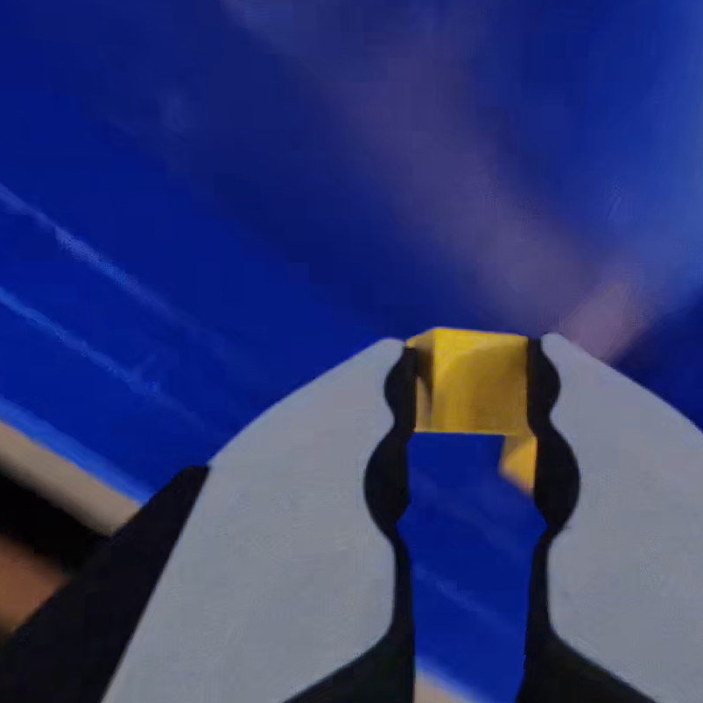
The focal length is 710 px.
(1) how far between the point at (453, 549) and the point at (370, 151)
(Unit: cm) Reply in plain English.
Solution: About 12.4cm, straight-line.
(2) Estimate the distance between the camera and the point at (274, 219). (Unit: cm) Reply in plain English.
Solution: The camera is 24.6cm from the point at (274, 219).
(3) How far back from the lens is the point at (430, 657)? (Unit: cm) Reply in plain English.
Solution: Its depth is about 18.6cm.
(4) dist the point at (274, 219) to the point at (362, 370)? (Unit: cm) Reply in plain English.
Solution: Roughly 14.0cm in a straight line.
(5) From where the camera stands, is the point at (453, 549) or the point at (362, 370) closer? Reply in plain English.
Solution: The point at (362, 370) is the nearer one.
